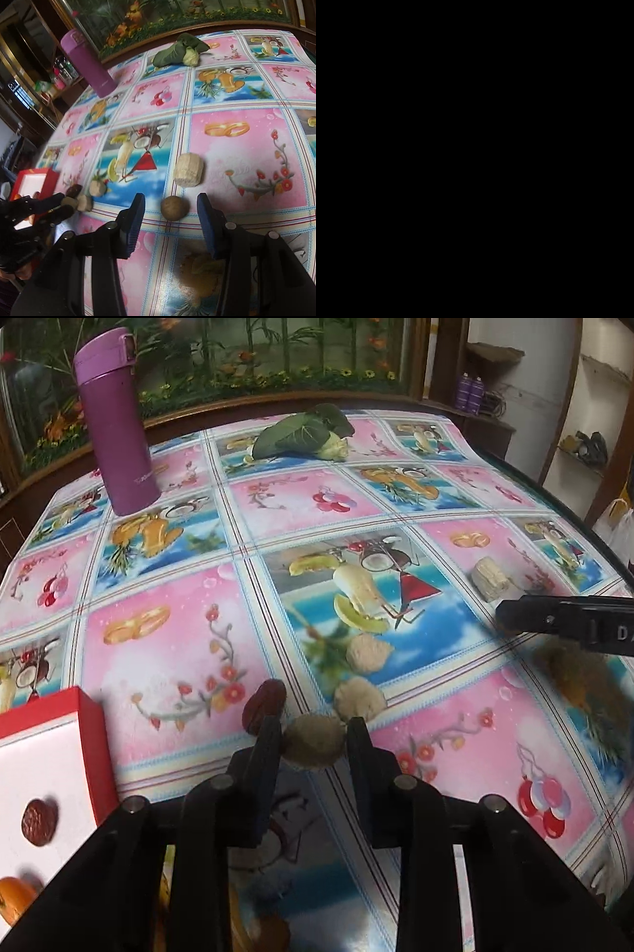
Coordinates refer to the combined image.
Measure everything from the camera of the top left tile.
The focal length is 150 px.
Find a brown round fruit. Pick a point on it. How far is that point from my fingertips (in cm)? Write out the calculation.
Where the fingertips would meet: at (171, 201), depth ≈ 12.9 cm
Brown round fruit: at (173, 208), depth ≈ 12.5 cm
Forward = object depth − fingertip depth = 12.5 − 12.9 = -0.4 cm
Right of the fingertips ≈ 0.2 cm
Down from the fingertips ≈ 0.5 cm
Straight-line distance = √(forward² + right² + down²) = √((-0.4)² + 0.2² + 0.5²) = 0.7 cm
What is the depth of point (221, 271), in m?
0.092
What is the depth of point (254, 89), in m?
0.184
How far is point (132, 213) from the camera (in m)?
0.092
